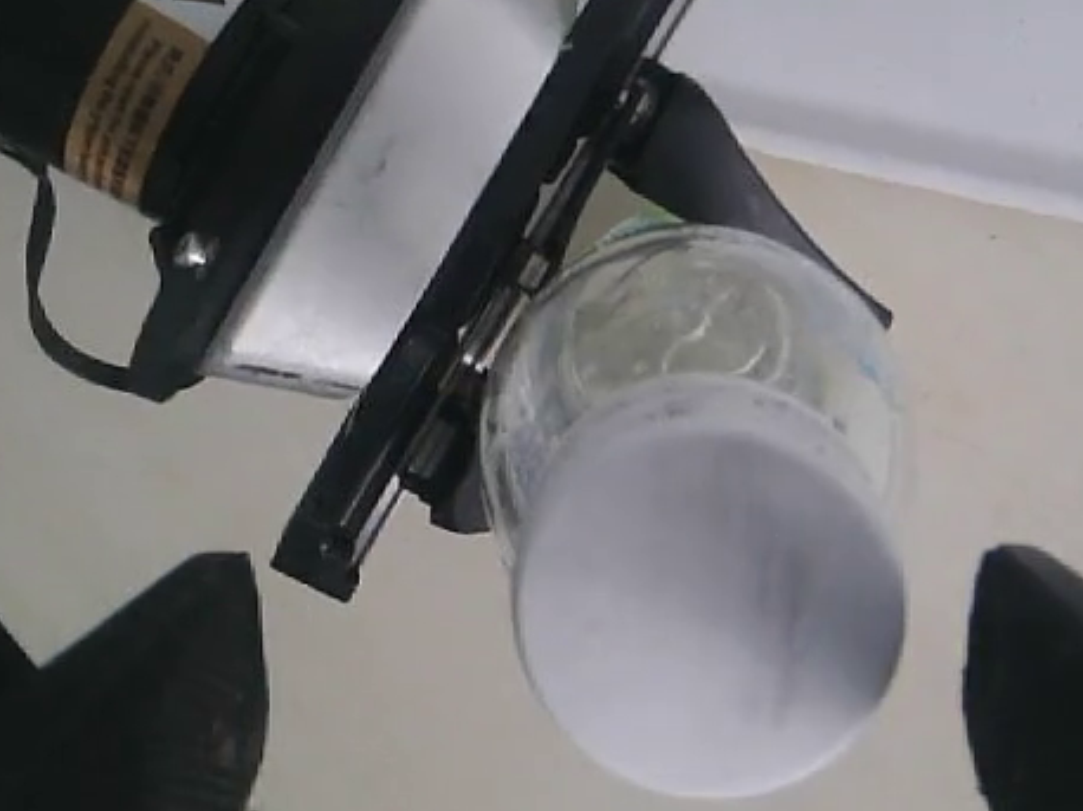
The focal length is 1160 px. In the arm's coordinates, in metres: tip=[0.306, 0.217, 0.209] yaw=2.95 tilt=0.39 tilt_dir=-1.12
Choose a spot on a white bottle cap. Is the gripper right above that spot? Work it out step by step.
White bottle cap: at (703, 620)
Spot straight below the gripper: (621, 637)
Error right in the image ≈ 0.012 m
Error up in the image ≈ 0.008 m
Image right, in the arm's axes = (cos(yaw), sin(yaw)) = (cos(2.95), sin(2.95)) = (-0.982, 0.190)
Image up, in the arm's axes = (-sin(yaw), cos(yaw)) = (-0.190, -0.982)
Move = error right × image right + error up × image up = 0.012 × (-0.982, 0.190) + 0.008 × (-0.190, -0.982) = (-0.013, -0.006) m
Goal = tip + move = (0.306, 0.217) + (-0.013, -0.006) = (0.293, 0.211) m
Distance to move = √((-0.013)² + (-0.006)²) = 0.014 m
Lined up (within 0.02 m)? 0.014 < 0.02, so yes
